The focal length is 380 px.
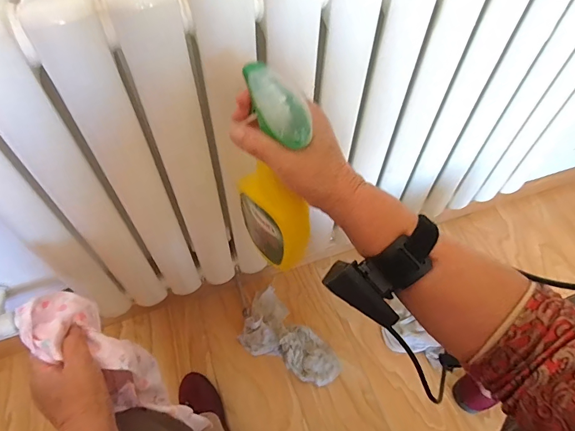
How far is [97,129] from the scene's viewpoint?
391 millimetres

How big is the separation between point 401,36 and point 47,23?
36.0cm

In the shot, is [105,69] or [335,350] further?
[335,350]

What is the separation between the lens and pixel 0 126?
0.35 metres

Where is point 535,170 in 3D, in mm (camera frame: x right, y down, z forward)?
(920, -168, 1446)

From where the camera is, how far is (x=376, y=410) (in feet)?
2.78

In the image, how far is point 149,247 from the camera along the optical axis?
1.937 ft

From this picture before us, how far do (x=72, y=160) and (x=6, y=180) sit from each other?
73 millimetres

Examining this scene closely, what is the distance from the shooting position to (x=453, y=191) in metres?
0.79

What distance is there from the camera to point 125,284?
65.2 cm

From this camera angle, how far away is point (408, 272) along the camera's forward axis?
32.4cm

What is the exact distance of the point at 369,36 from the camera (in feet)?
1.38

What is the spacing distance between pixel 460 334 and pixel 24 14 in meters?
0.44

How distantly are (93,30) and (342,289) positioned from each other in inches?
12.51

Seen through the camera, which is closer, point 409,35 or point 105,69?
point 105,69

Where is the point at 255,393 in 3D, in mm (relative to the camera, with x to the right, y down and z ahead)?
(-75, 403, 864)

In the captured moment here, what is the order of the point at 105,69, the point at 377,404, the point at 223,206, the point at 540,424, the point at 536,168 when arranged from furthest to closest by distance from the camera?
the point at 536,168 → the point at 377,404 → the point at 223,206 → the point at 105,69 → the point at 540,424

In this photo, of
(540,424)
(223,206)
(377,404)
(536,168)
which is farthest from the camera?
(536,168)

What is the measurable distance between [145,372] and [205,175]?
253 mm

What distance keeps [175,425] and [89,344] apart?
14.5 centimetres

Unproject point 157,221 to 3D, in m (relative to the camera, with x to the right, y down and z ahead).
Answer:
(-0.193, 0.009, 0.550)

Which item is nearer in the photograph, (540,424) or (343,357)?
(540,424)

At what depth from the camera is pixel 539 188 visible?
124.1 cm
